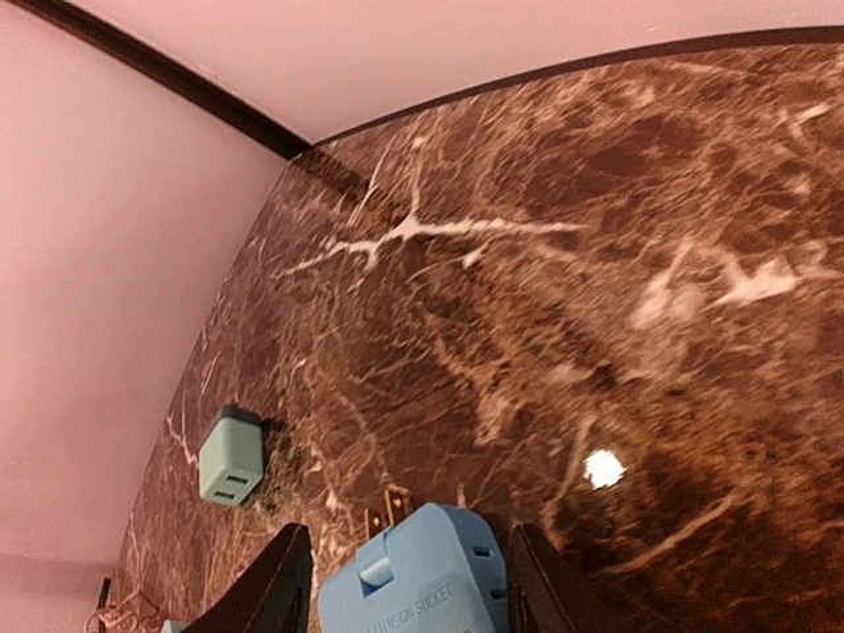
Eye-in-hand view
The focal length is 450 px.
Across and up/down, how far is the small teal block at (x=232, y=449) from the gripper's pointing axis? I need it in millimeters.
94 left; 70 down
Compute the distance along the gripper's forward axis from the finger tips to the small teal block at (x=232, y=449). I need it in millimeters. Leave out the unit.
107
